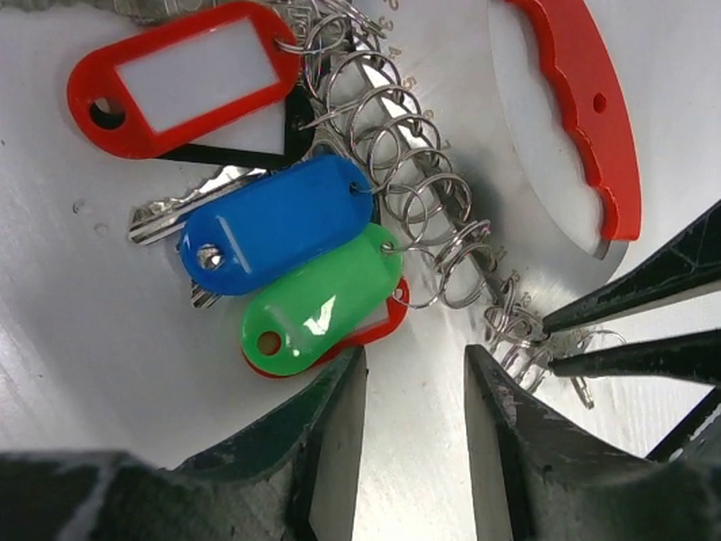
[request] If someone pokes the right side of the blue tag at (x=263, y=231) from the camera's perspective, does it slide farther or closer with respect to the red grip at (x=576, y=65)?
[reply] Farther
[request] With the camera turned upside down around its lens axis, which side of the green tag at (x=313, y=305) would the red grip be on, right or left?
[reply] Left
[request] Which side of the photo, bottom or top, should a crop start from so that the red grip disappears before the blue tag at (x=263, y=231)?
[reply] Top
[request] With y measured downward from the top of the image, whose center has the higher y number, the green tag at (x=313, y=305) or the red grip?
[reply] The green tag
